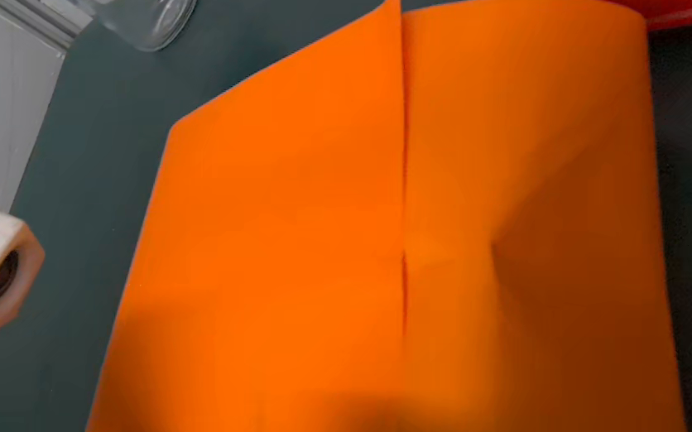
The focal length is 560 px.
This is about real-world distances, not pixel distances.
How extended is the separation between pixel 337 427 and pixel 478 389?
1.19 inches

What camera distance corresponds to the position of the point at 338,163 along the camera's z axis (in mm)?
149

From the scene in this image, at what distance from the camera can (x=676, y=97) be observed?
0.182 m

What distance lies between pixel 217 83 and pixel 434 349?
1.000 feet

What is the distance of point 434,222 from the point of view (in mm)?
129

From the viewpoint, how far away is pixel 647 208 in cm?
14.3

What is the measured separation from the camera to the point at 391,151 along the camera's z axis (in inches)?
5.55

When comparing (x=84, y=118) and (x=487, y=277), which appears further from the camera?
(x=84, y=118)

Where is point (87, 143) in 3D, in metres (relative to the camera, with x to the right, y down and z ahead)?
(-0.252, -0.066, 0.506)

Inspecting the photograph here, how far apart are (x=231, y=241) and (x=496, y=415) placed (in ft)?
0.282

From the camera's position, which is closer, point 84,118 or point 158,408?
point 158,408

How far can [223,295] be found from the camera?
158 mm

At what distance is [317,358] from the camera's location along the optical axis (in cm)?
13.1

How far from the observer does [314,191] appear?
0.151 meters

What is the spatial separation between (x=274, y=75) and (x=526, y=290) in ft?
0.336

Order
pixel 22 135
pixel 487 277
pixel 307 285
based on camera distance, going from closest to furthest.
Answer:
pixel 487 277 < pixel 307 285 < pixel 22 135

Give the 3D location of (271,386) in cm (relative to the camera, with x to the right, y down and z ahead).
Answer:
(-1.8, 3.8, 13.5)

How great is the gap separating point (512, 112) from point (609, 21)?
0.039 metres

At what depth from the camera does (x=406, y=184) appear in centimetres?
13.6

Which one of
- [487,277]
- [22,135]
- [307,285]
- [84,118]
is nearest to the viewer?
[487,277]

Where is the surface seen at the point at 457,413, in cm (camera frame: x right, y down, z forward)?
(2.0, 3.4, 11.1)

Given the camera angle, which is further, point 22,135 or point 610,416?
point 22,135

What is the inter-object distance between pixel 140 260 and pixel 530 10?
14.1cm
